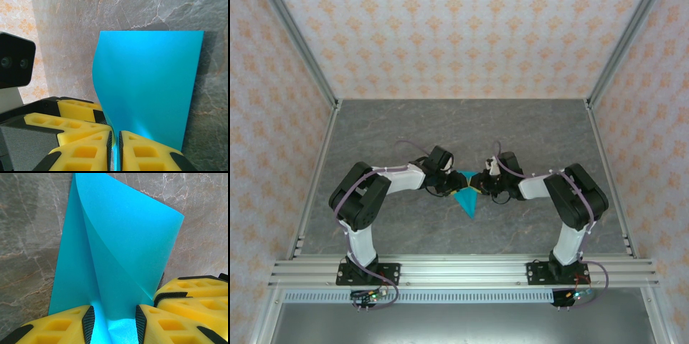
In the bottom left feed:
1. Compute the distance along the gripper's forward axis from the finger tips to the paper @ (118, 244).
Estimated 13 mm.
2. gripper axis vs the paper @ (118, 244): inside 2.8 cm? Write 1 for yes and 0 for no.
0
